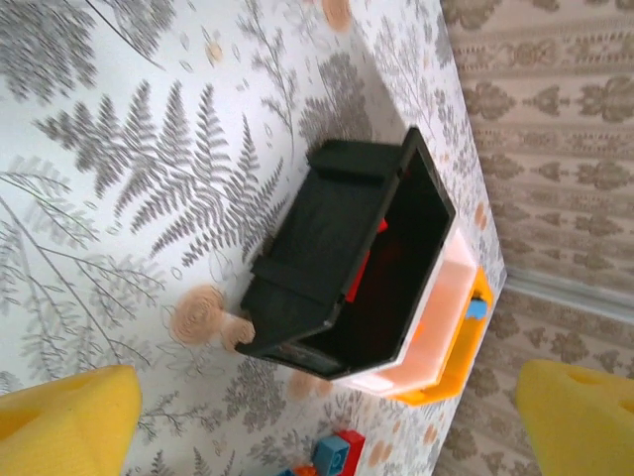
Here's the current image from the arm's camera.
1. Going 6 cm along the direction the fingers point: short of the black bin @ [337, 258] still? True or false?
true
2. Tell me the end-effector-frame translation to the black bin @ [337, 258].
0.8 cm to the right, 4.4 cm down and 14.1 cm forward
